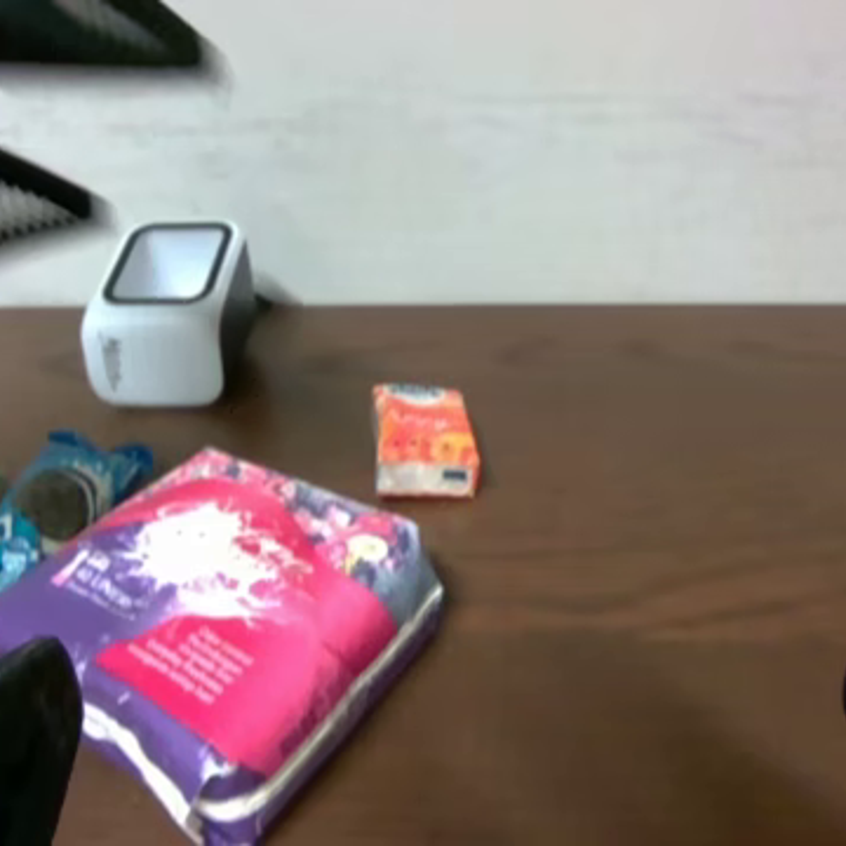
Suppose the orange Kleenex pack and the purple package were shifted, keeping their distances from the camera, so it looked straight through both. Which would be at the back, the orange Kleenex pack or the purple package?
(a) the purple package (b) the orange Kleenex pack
b
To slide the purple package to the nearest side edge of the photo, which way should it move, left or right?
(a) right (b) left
b
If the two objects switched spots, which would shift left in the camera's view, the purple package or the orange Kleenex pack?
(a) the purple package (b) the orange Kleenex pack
b
